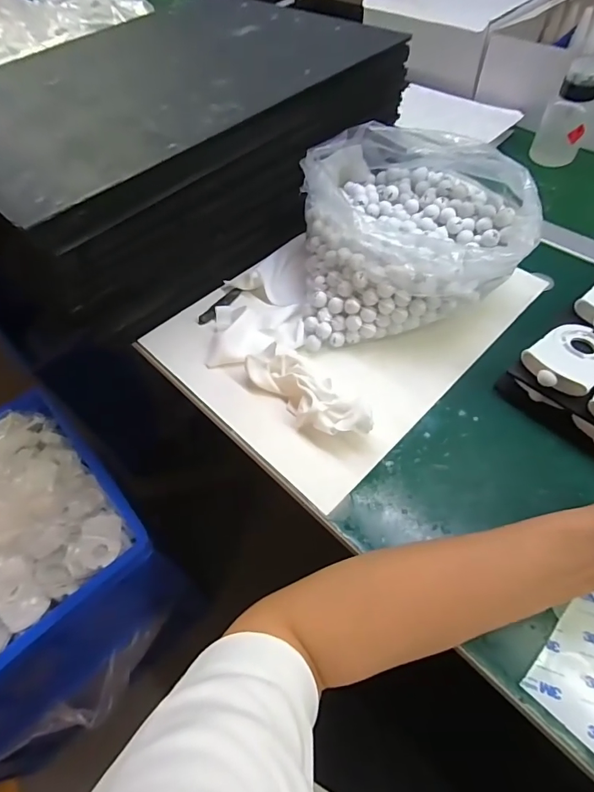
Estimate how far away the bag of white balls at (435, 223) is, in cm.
46.6
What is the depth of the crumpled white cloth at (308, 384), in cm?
40.3
